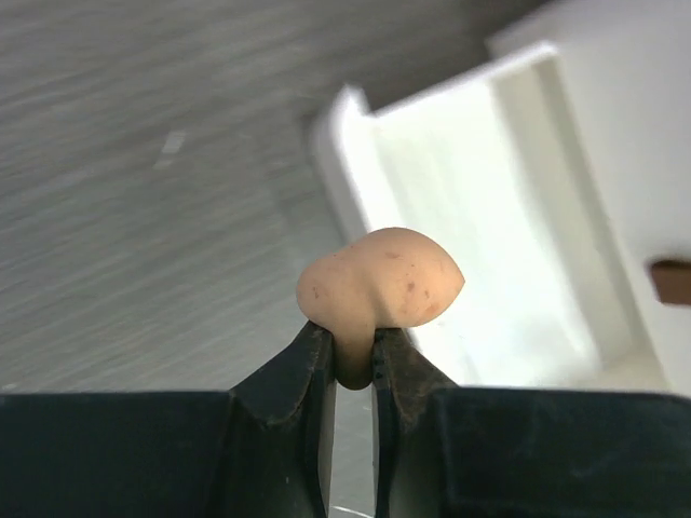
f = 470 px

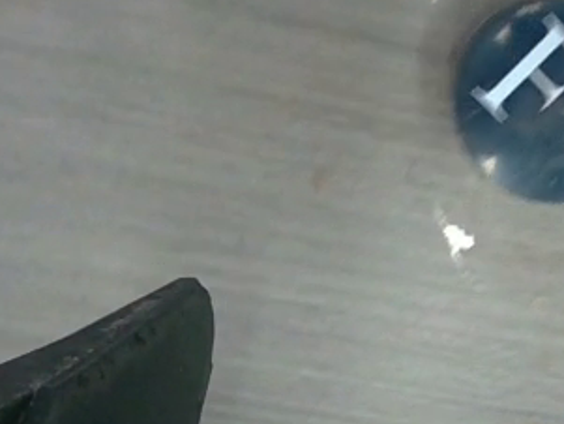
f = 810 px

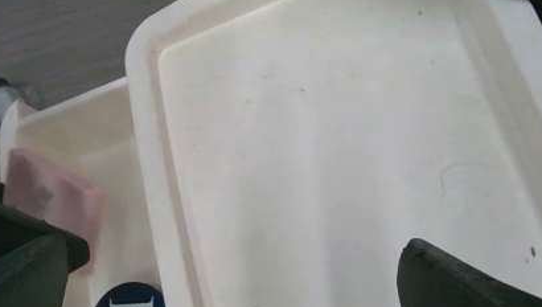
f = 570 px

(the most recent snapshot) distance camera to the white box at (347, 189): 27.6 cm
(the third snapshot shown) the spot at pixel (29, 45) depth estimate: 68.8 cm
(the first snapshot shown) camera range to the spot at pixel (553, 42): 22.4 cm
